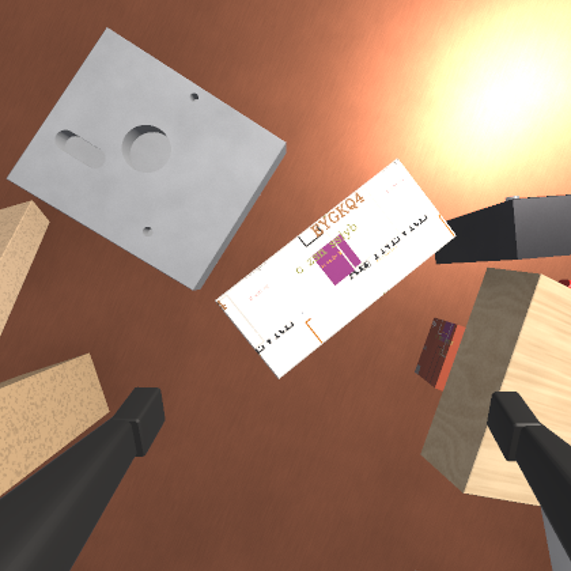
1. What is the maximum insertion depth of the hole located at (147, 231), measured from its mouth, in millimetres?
11
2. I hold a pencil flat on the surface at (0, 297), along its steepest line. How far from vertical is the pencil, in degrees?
0
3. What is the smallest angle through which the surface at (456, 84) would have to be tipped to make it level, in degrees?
0
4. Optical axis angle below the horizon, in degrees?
88
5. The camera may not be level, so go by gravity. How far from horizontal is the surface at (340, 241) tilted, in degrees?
0
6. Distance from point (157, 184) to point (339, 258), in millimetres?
143
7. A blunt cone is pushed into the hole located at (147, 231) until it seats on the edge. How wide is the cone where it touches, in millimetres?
7
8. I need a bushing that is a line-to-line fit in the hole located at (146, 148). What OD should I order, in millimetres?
33
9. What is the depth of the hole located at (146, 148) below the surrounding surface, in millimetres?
14
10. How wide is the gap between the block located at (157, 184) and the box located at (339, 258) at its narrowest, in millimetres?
24
